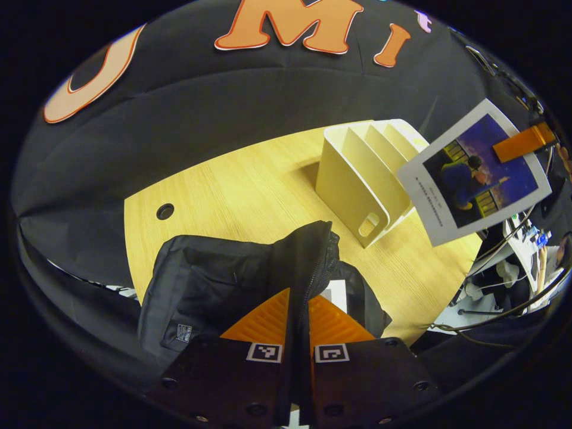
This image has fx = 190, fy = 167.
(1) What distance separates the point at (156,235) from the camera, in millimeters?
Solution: 411
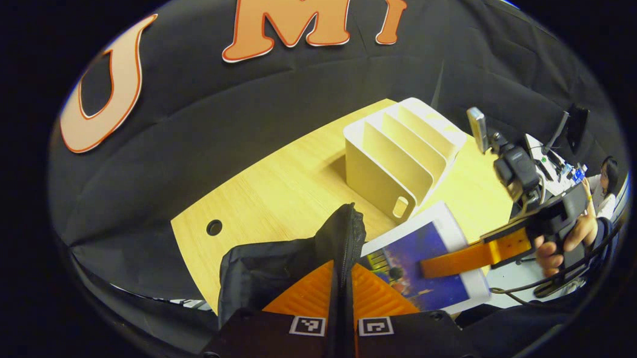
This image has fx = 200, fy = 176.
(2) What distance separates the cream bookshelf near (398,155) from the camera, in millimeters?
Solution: 424
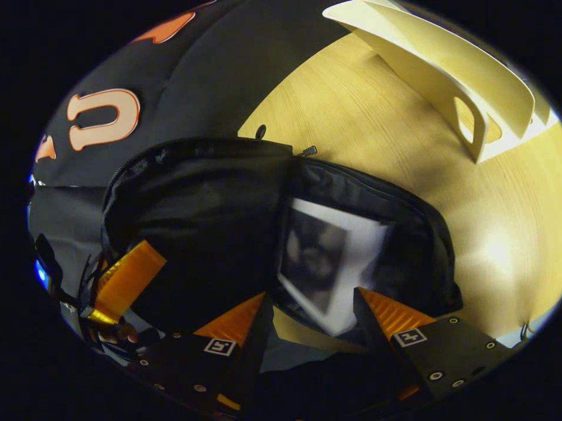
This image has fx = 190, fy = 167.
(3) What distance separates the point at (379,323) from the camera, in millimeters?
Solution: 79
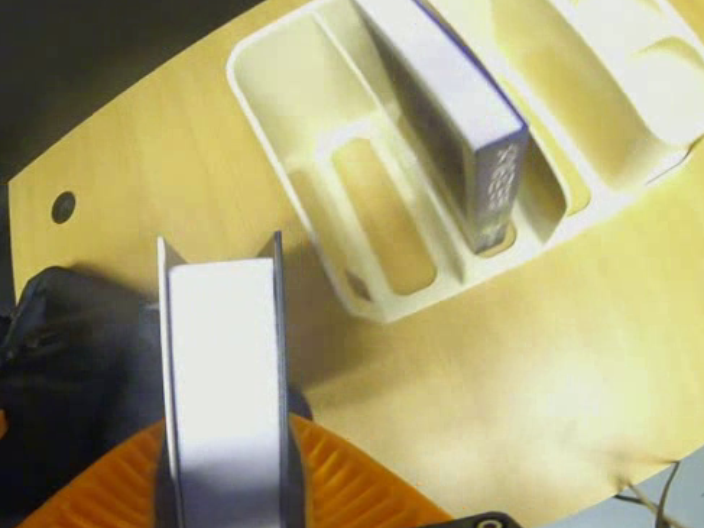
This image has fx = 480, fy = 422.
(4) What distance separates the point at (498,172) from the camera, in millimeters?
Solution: 238
